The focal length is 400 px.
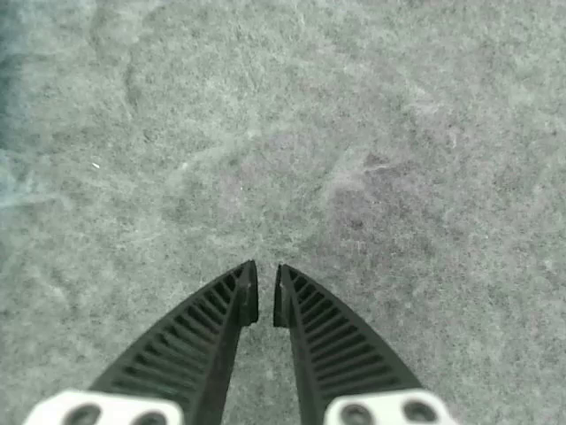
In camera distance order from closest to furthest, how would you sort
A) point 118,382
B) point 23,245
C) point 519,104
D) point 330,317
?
point 118,382, point 330,317, point 23,245, point 519,104

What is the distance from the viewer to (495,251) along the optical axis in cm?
18.3

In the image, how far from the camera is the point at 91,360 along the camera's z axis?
0.516ft

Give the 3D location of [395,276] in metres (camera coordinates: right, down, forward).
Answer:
(0.046, 0.028, 0.174)

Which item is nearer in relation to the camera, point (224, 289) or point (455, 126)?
point (224, 289)

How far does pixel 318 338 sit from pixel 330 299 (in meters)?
0.015

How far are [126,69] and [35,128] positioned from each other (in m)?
0.046

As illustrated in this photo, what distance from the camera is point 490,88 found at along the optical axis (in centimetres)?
19.9

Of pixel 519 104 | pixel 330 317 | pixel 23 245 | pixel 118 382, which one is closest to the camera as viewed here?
pixel 118 382

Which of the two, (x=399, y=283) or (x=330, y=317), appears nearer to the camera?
(x=330, y=317)

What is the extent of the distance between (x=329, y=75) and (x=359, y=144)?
36mm

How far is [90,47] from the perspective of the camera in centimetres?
17.6

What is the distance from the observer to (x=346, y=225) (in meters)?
0.176

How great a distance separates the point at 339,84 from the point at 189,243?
9.9 centimetres

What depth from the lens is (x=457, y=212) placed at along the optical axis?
184 millimetres

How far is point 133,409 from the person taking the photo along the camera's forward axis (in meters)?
0.072

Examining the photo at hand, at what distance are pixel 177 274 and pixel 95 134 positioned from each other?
0.230 ft

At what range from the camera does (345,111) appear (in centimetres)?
18.5

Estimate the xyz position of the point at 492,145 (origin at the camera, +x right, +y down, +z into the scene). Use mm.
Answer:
(97, -32, 193)

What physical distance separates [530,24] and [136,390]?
0.245 metres

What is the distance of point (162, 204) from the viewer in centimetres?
17.1

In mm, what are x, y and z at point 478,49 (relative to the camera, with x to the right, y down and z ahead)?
(95, -83, 202)

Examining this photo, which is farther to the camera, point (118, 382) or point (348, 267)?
point (348, 267)
